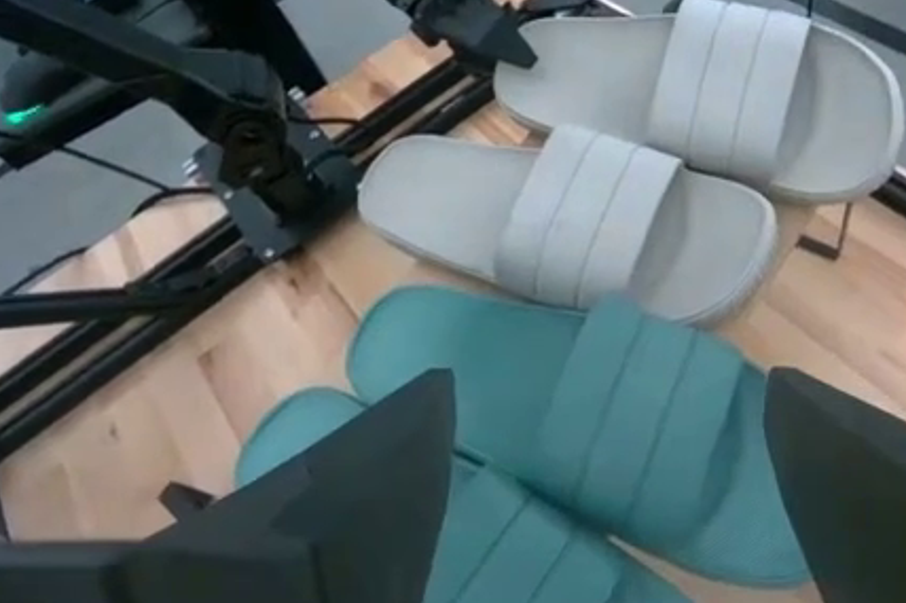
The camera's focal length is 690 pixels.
Aligning the TCP with the pale grey slide seen at (733, 85) requires a shift to the right.
In the wrist view, the vertical jog that puts the tool tip in line with the pale grey slide seen at (733, 85) is 2.2 cm up.
Counting only the direction the gripper points, the pale grey slide seen at (733, 85) is ahead of the jaw tips by 27.0 cm.
The wide strap seen at (587, 206) lies ahead of the gripper tips, along the gripper axis, by 24.8 cm.
Straight-line range from the fingertips to the teal-green rubber slide sandal seen at (610, 398): 19.6 cm.
